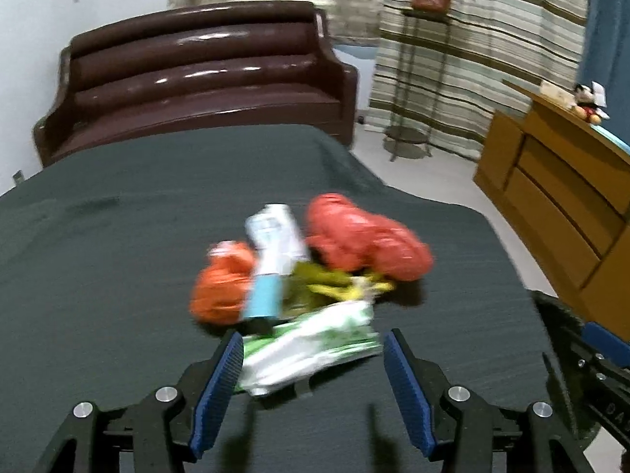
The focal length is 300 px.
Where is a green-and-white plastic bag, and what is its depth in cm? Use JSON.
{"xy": [336, 334], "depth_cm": 15.4}
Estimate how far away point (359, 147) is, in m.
1.821
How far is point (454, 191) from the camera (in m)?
1.510
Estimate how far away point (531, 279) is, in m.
1.043
